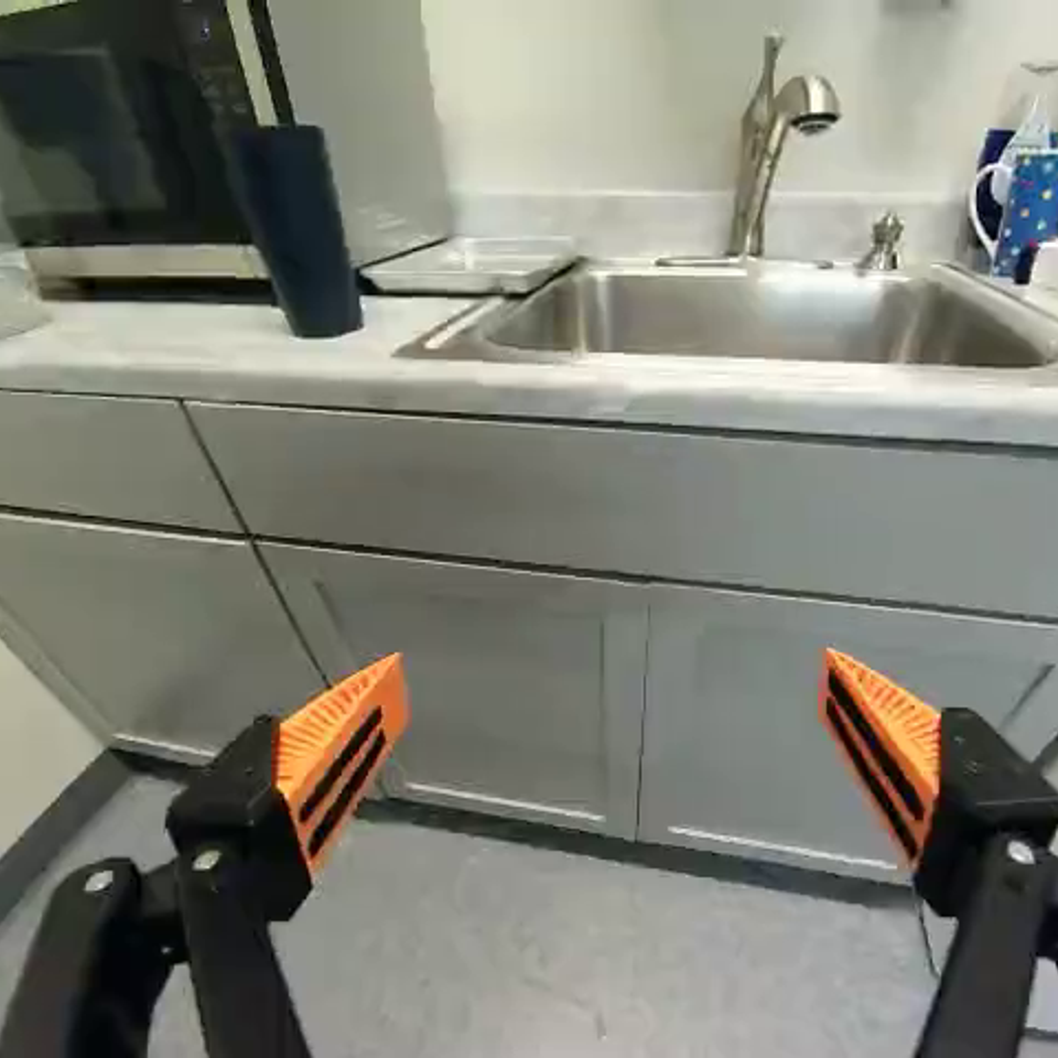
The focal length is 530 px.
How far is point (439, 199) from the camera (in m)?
0.828
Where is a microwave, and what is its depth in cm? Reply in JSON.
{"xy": [106, 109], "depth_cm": 52.1}
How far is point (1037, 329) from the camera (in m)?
0.498
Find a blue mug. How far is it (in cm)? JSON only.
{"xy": [1045, 181], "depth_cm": 62.4}
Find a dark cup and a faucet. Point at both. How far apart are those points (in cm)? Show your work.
Dark cup: pixel (287, 197), depth: about 44.1 cm
Faucet: pixel (805, 104), depth: about 53.3 cm
Offset across the image: about 50.3 cm
Depth offset = 53.3 - 44.1 = 9.2 cm
Distance = sqrt(offset across the image^2 + depth offset^2) = sqrt(50.3^2 + 9.2^2) = 51.1 cm
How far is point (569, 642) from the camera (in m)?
0.598
